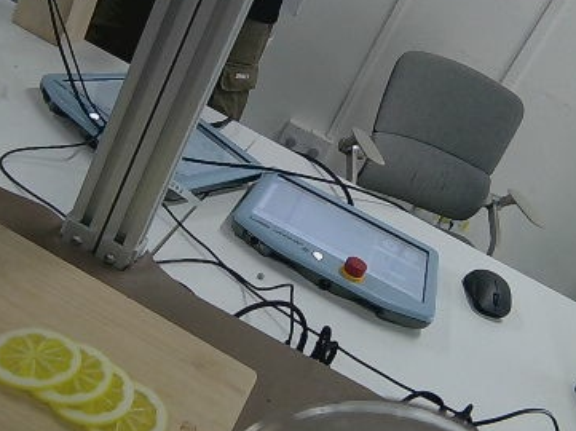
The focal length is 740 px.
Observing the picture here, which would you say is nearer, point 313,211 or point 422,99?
point 313,211

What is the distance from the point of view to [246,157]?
3.670ft

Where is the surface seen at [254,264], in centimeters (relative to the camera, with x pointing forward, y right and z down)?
(93.9, -4.2, 6.1)

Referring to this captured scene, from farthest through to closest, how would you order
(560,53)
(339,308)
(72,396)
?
1. (560,53)
2. (339,308)
3. (72,396)

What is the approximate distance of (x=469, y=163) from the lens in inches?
84.57

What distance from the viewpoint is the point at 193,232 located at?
0.94m

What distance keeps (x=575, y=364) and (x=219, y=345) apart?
706mm

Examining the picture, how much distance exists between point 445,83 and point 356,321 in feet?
4.10

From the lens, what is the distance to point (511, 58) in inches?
92.03

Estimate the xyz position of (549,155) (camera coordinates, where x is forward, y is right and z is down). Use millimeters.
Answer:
(2438, 869, -199)

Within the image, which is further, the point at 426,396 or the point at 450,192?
the point at 450,192

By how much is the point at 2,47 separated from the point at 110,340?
0.78 metres

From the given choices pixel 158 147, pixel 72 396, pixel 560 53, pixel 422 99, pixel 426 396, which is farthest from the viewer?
pixel 560 53

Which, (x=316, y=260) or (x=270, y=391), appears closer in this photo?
(x=270, y=391)

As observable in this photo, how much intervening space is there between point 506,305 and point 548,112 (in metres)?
1.44

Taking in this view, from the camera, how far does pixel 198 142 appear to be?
3.576ft

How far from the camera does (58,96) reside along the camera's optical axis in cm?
103.2

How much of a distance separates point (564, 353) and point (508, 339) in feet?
0.36

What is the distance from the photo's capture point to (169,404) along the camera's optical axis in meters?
0.51

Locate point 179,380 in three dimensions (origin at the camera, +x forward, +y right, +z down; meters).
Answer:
(0.532, -0.077, 0.117)

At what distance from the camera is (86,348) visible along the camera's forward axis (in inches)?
19.82

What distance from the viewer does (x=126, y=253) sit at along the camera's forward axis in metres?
0.61

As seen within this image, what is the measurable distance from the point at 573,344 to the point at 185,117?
844 millimetres
